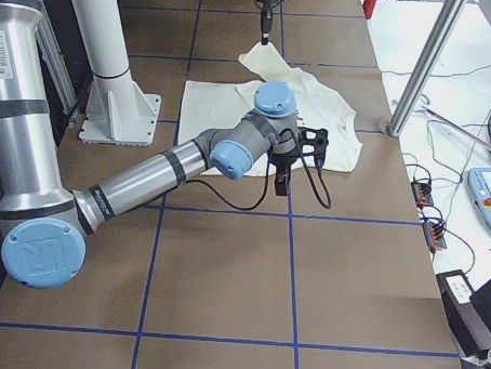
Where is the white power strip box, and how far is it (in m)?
(458, 285), 1.139 m
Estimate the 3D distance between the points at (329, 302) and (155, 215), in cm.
56.8
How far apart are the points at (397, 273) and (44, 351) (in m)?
0.96
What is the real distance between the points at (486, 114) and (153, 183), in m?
1.55
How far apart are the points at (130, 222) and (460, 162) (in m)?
1.23
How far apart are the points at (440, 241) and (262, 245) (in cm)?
59.1
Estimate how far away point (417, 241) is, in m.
1.18
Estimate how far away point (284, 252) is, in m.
1.16
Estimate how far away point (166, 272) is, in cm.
111.9
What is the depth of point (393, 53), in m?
1.92
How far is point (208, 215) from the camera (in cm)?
122.9
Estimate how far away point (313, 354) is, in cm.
98.8
